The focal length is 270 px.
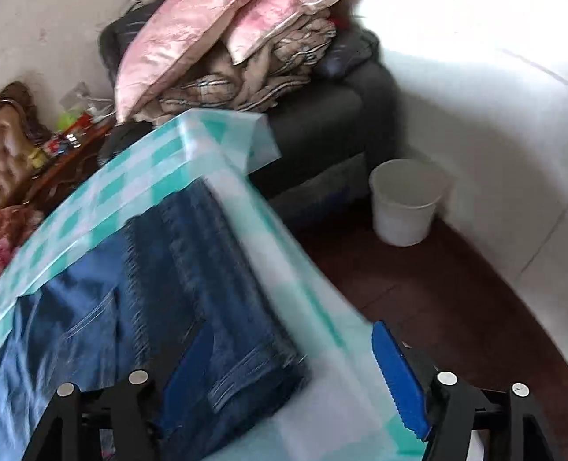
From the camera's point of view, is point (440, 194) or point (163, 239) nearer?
point (163, 239)

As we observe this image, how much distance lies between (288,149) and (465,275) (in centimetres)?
67.5

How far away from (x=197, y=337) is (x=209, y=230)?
10.8cm

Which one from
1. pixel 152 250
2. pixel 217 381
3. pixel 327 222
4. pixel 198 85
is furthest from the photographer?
pixel 327 222

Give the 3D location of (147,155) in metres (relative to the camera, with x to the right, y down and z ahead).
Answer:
(-0.221, -0.125, 0.390)

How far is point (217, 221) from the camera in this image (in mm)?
191

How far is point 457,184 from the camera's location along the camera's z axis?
0.708 m

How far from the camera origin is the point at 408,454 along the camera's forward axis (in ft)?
0.309

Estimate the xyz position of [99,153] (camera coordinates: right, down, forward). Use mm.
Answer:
(-503, -222, 599)

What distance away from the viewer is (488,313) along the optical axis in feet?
2.084

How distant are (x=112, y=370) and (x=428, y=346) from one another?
30.15 inches

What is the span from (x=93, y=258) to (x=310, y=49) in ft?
2.280

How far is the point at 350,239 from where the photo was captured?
3.025ft

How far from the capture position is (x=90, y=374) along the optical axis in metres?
0.148

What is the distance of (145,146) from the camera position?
42.3 centimetres

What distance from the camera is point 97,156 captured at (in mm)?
884

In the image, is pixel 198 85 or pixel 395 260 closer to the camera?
pixel 198 85

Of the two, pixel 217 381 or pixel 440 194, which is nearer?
pixel 217 381

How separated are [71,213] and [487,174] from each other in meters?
0.959

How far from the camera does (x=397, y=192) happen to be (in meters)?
0.813

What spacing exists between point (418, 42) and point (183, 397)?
32.50 inches

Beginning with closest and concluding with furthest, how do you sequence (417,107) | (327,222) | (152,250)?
(152,250) < (417,107) < (327,222)

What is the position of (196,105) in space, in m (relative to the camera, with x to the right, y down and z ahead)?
(-0.217, -0.316, 0.603)
